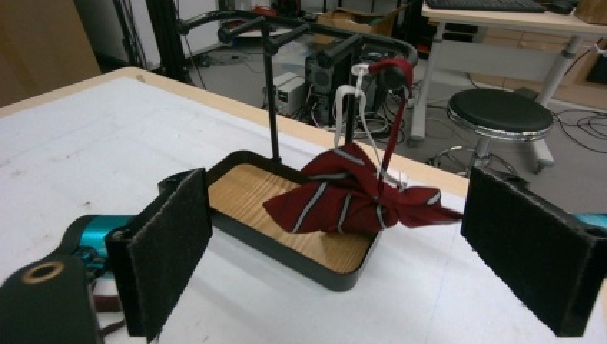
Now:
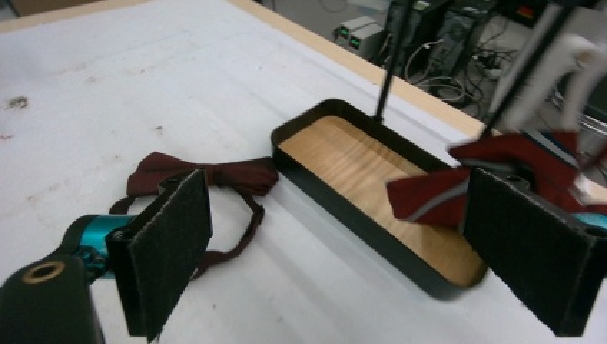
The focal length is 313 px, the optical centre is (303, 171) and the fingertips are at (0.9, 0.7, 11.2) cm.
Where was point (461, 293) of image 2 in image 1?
[354, 281]
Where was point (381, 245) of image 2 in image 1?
[288, 260]
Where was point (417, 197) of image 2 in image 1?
[287, 209]
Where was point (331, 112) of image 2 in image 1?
[240, 161]
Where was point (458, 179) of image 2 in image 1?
[313, 189]
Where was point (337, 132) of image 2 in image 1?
[246, 177]
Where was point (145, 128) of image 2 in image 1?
[73, 206]
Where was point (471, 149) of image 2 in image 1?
[312, 167]
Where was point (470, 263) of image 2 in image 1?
[358, 255]
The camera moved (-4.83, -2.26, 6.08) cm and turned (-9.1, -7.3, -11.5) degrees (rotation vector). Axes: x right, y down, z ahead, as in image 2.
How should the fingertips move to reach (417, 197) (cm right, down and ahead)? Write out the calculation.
Same point in image 1: (287, 209)
Lens distortion: small
Without the rotation = (287, 209) rotated by (9.1, 7.3, 11.5) degrees = (324, 159)
Parallax in x = 324 - 417 = -93 px
Pixels from centre = 324 - 303 = 21 px
Depth = (focal length · move right - pixels from centre · move ahead) / parallax = (313 · (-4.83) - 21 · 6.08) / (-93) = (-1511.79 - 127.68) / (-93) = -1639.47 / (-93) = 17.6 cm
Right of the camera = (x - centre x) · depth / focal length = (417 - 303) · 17.6 / 313 = 6.4 cm
Down from the camera = (y - centre y) · depth / focal length = (197 - 171) · 17.6 / 313 = 1.5 cm
Offset = (right, down, depth) - fingertips = (6.4, 1.5, 17.6) - (0.9, 0.7, 11.2) = (5.5, 0.8, 6.4) cm
Would the fingertips close on that exact spot? no
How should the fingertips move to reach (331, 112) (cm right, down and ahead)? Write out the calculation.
Same point in image 1: (240, 161)
Lens distortion: small
Without the rotation = (240, 161) rotated by (9.1, 7.3, 11.5) degrees = (288, 103)
Parallax in x = 288 - 331 = -43 px
Pixels from centre = 288 - 303 = -15 px
Depth = (focal length · move right - pixels from centre · move ahead) / parallax = (313 · (-4.83) - (-15) · 6.08) / (-43) = (-1511.79 - (-91.2)) / (-43) = -1420.59 / (-43) = 33.0 cm
Right of the camera = (x - centre x) · depth / focal length = (331 - 303) · 33.0 / 313 = 3.0 cm
Down from the camera = (y - centre y) · depth / focal length = (112 - 171) · 33.0 / 313 = -6.2 cm
Offset = (right, down, depth) - fingertips = (3.0, -6.2, 33.0) - (0.9, 0.7, 11.2) = (2.1, -6.9, 21.8) cm
Would the fingertips close on that exact spot? no
